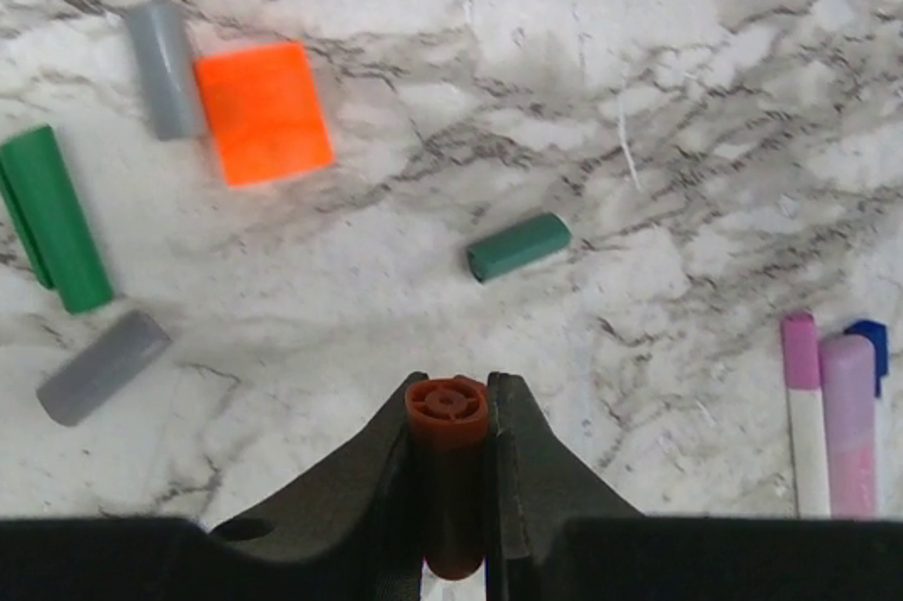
Which border of the frame, right or left, lies furthest from the pink-capped marker at 800,326?
left
If you stood in front of the camera facing into its lens, which hand would be on the side of the blue cap at 870,330: left or right?
left
